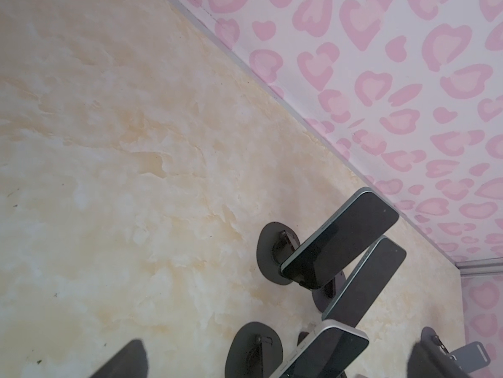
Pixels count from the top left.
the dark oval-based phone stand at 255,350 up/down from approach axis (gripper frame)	Down: 0.229m
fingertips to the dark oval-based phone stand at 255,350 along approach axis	0.171m
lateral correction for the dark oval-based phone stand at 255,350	Left
